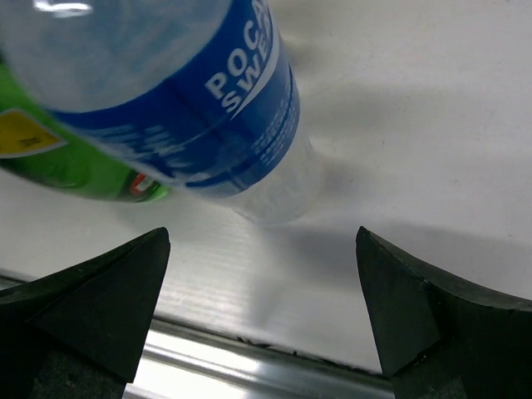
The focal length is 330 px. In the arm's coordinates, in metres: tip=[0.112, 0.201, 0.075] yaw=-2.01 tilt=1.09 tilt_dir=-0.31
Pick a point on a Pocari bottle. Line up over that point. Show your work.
Pocari bottle: pixel (208, 108)
Spot straight below the gripper: (289, 245)
Offset right in the picture ≈ 0.010 m, ignoring height (the point only appears left of the landing spot because of the viewpoint)
Offset up in the picture ≈ 0.023 m
Picture right, in the arm's axes = (cos(yaw), sin(yaw)) = (cos(-2.01), sin(-2.01)) = (-0.425, -0.905)
Picture up, in the arm's axes = (-sin(yaw), cos(yaw)) = (0.905, -0.425)
Move = offset right * picture right + offset up * picture up = 0.010 * (-0.425, -0.905) + 0.023 * (0.905, -0.425) = (0.017, -0.019) m
Goal = tip + move = (0.112, 0.201) + (0.017, -0.019) = (0.129, 0.182) m
Distance to move = sqrt(0.017^2 + (-0.019)^2) = 0.025 m
Lined up before the move (within 0.02 m)? 0.025 >= 0.02, so no
